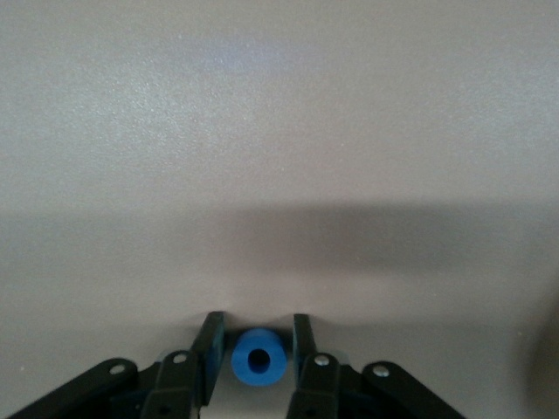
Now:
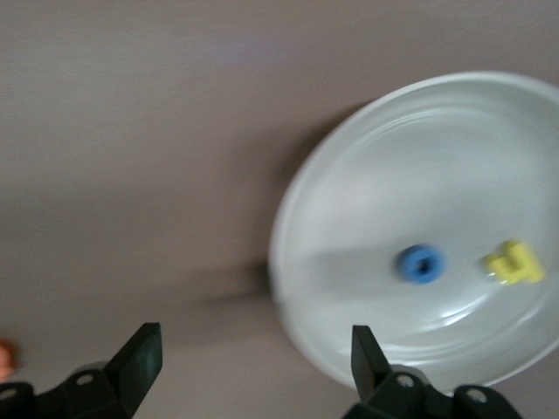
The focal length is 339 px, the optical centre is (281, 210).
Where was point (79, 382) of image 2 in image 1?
on the gripper
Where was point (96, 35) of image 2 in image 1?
[426, 51]
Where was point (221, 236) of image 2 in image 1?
[503, 324]
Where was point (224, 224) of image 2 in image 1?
[512, 308]
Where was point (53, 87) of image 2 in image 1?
[352, 102]
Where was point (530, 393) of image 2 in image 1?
out of view
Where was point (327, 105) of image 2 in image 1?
out of view
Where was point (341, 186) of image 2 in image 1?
out of view
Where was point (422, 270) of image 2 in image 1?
out of view
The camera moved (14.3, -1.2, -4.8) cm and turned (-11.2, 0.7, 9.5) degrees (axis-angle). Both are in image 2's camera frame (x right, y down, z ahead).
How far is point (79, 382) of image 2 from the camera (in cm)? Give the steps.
In image 1: it moves with the camera, so can't triangulate
Depth: about 10.3 cm
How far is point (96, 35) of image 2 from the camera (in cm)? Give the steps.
In image 1: (426, 51)
Lens distortion: small
Without the rotation = (426, 51) rotated by (11.2, -0.7, -9.5) degrees = (402, -64)
Parallax in x = 402 - 96 = 306 px
Pixels from centre = 402 - 281 = 121 px
Depth = (focal length * move right - pixels from centre * move ahead) / parallax = (339 * 14.3 - 121 * (-4.8)) / 306 = (4847.7 - (-580.8)) / 306 = 5428.5 / 306 = 17.7 cm
